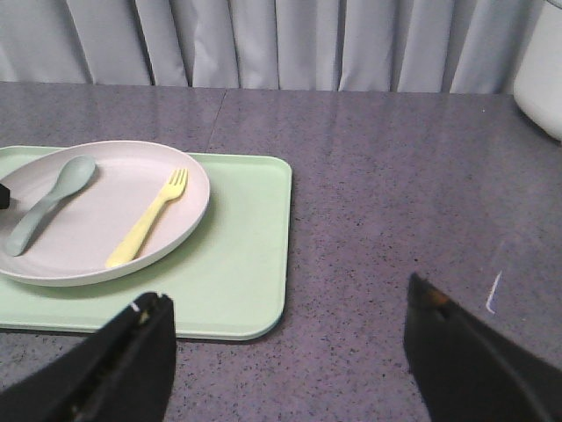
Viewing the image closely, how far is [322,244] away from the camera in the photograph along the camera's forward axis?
42.7 cm

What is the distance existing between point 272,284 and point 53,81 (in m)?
0.608

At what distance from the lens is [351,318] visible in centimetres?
35.5

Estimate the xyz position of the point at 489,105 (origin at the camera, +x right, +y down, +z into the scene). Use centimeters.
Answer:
(33.6, -15.2, 69.3)

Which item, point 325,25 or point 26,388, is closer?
point 26,388

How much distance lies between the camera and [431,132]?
2.027 feet

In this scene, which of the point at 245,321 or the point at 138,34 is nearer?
the point at 245,321

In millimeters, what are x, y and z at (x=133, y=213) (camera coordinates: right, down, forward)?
(-153, 13, 458)

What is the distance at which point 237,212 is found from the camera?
18.25 inches

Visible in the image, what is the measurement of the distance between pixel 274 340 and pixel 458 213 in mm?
255

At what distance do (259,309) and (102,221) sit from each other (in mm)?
199

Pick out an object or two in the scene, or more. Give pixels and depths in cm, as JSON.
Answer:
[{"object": "yellow fork", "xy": [149, 221], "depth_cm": 43.3}, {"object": "pale teal spoon", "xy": [47, 200], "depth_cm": 45.6}, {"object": "plate", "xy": [97, 215], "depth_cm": 45.4}, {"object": "tray", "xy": [237, 265], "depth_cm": 40.0}]

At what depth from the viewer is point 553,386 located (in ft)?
0.222

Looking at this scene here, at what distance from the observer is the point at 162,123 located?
0.634m

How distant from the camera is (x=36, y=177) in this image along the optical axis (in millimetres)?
484

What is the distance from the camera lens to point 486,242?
1.418 feet

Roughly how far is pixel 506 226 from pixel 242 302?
28.6 cm

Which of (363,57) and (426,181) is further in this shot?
(363,57)
